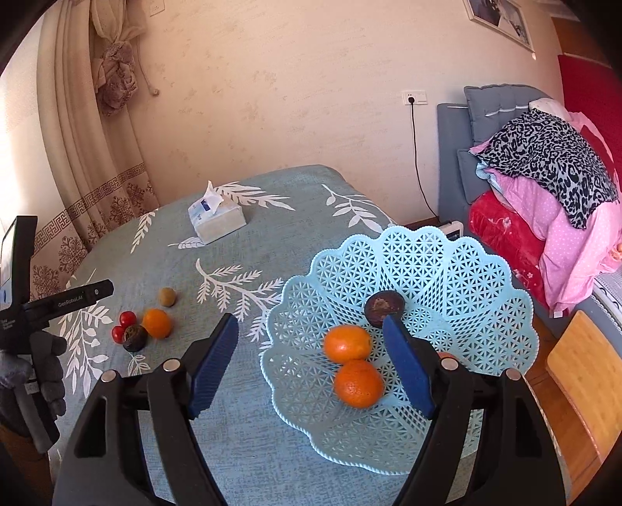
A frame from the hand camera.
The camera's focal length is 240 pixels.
**How much farther from the viewer is the point at (277, 172) than the point at (243, 384)? Reply in plain English.**
The point at (277, 172) sits 38.9 cm further back.

**At what distance from the camera does the point at (477, 276) appear? Reply in plain English.**
Roughly 17.8 cm.

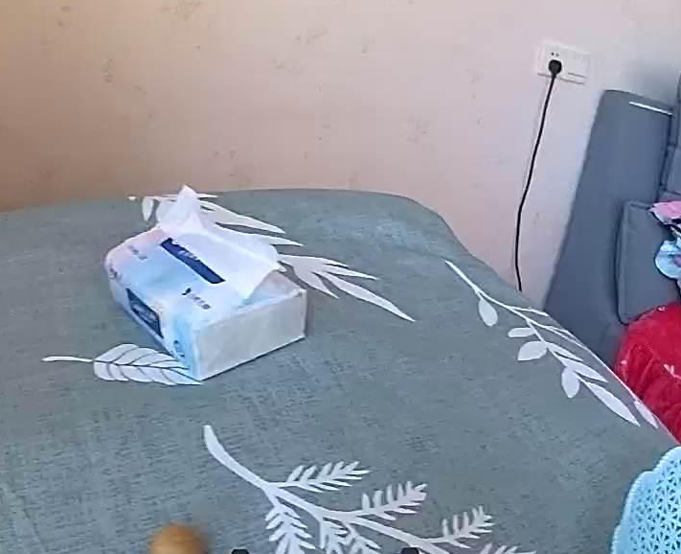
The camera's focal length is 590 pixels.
**How much farther from the viewer is the point at (661, 248) than the point at (355, 369)? Reply in plain English.**
The point at (661, 248) sits 98.9 cm further back.

**At what distance from the camera does the point at (329, 292) appear? Reply in plain English.**
Roughly 47.5 cm.

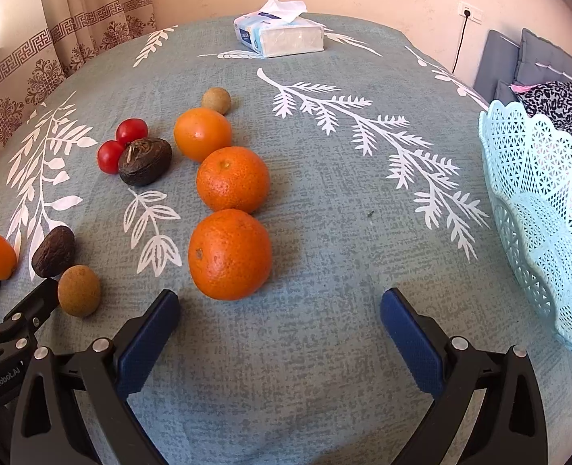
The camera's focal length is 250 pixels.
**How much farther from the viewer is the point at (295, 224) than the point at (346, 354)? Reply in plain English.**
The point at (295, 224) sits 3.6 cm further back.

**At what distance from the camera does the point at (264, 318) appear? Reply in plain English.**
Roughly 10.6 cm.

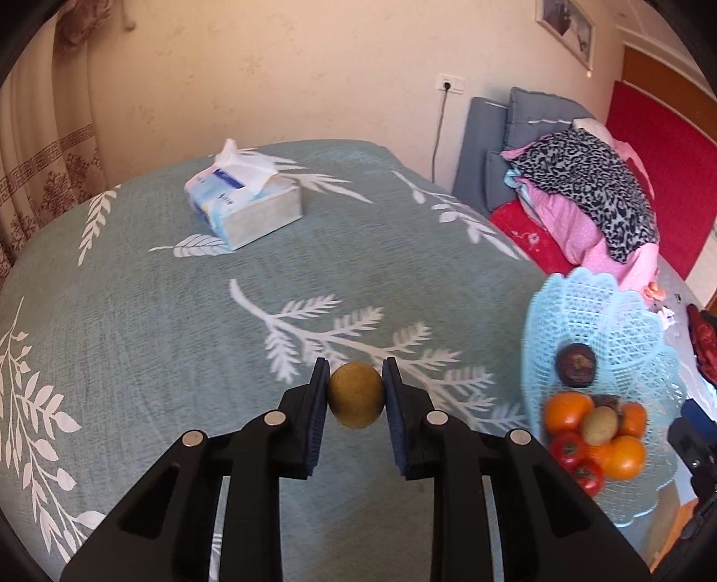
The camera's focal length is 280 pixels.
**At what distance from the camera does the point at (422, 111) appear? Reply in plain English.**
Roughly 106.2 cm.

